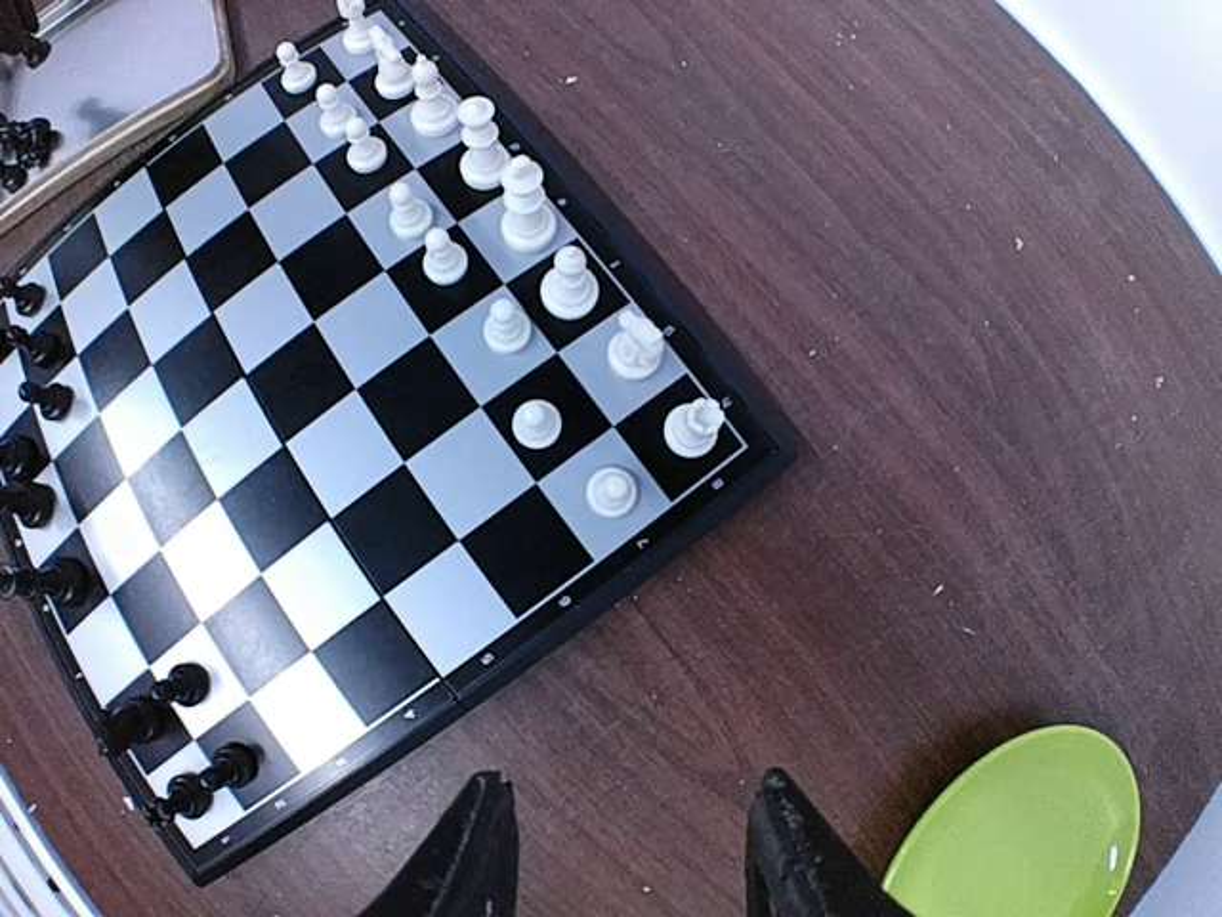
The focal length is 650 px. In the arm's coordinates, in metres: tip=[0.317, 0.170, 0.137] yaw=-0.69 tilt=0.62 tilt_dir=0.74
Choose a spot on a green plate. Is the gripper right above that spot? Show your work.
Green plate: pixel (1033, 831)
Spot straight below the gripper: (595, 683)
Offset right in the image ~ 0.193 m
Offset up in the image ~ -0.090 m
Image right, in the arm's axes = (cos(yaw), sin(yaw)) = (cos(-0.69), sin(-0.69)) = (0.771, -0.637)
Image up, in the arm's axes = (-sin(yaw), cos(yaw)) = (0.637, 0.771)
Move = offset right * image right + offset up * image up = 0.193 * (0.771, -0.637) + (-0.090) * (0.637, 0.771) = (0.091, -0.192) m
Goal = tip + move = (0.317, 0.170) + (0.091, -0.192) = (0.408, -0.022) m
Length of the move = sqrt(0.091**2 + (-0.192)**2) = 0.212 m
Lined up (within 0.02 m)? 0.212 >= 0.02, so no
